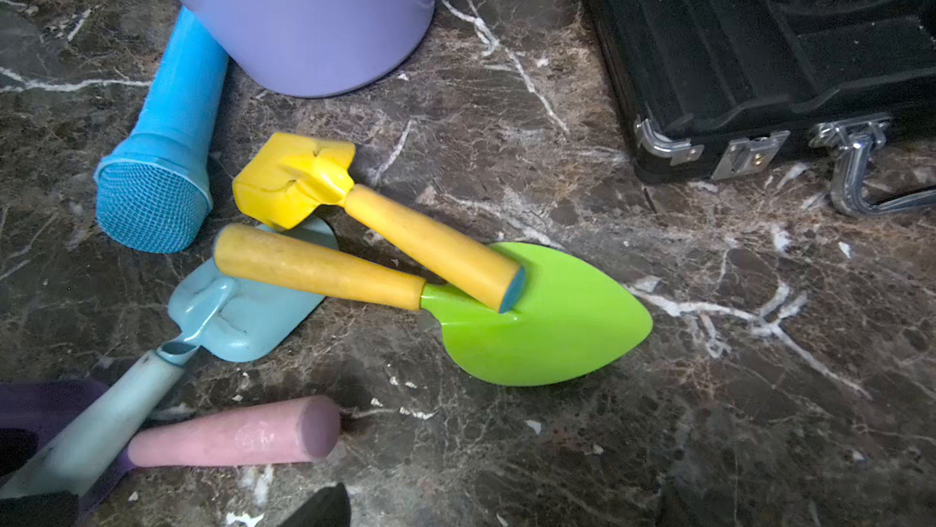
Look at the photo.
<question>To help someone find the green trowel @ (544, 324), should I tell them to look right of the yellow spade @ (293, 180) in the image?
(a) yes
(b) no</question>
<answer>(a) yes</answer>
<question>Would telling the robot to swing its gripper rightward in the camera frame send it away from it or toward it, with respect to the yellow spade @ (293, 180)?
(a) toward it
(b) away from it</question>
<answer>(b) away from it</answer>
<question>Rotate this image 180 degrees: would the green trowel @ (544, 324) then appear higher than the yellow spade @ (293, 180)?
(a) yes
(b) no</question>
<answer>(a) yes</answer>
